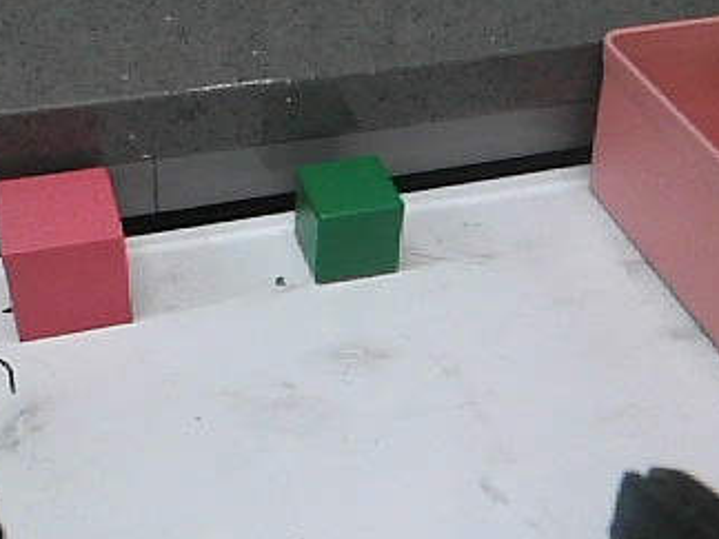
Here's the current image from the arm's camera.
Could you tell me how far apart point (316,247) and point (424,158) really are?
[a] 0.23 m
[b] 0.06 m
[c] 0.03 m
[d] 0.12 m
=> [d]
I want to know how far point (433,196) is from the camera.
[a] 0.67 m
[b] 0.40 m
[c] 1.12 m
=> [a]
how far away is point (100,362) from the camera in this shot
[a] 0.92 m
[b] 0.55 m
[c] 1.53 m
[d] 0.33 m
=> [b]
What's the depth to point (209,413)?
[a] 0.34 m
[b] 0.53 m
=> [b]
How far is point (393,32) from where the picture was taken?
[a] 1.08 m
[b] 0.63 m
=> [b]
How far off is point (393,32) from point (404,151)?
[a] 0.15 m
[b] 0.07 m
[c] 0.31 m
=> [b]
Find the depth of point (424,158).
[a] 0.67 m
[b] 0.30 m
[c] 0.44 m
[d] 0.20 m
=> [a]
